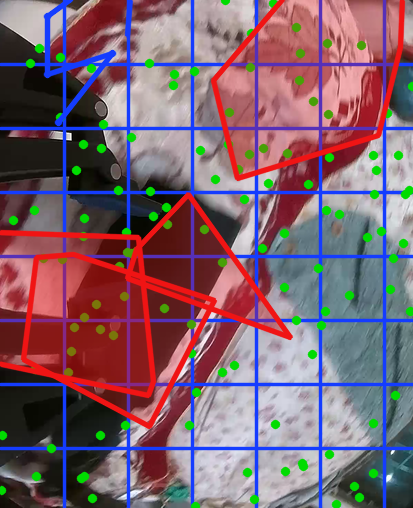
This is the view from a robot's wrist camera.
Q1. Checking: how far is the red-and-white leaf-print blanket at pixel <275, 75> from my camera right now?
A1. 20 centimetres, roughly.

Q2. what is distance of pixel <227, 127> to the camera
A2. Somewhere near 23 centimetres.

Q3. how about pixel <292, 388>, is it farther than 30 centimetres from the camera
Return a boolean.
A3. true

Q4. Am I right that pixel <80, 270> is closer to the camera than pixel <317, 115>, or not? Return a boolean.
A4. true

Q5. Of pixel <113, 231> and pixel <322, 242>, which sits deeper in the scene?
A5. That's pixel <322, 242>.

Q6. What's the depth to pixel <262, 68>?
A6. 19 centimetres, roughly.

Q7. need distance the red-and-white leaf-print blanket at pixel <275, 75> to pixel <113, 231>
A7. Looks like 29 centimetres.

